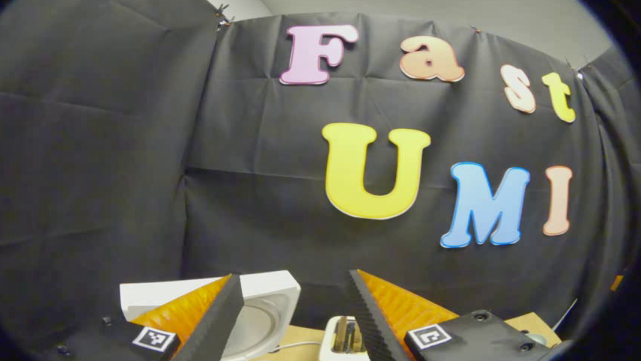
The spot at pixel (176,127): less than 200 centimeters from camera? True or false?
True
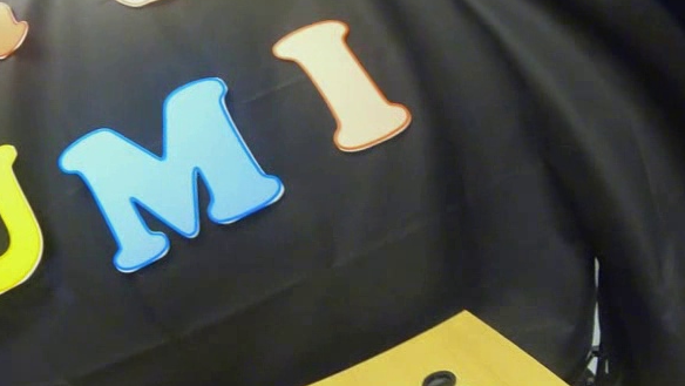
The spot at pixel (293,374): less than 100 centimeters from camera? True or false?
True
